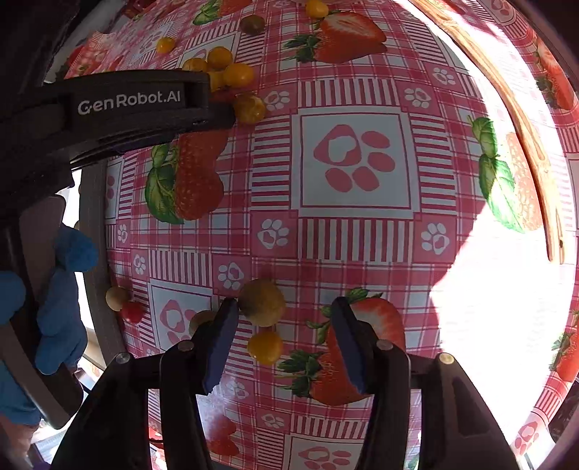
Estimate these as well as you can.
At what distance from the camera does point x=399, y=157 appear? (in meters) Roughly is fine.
0.11 meters
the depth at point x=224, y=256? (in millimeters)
145 millimeters
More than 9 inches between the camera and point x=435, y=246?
Nope
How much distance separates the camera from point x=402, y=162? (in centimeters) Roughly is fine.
11 centimeters
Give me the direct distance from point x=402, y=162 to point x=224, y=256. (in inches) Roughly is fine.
5 inches
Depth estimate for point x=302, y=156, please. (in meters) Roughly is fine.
0.13 meters
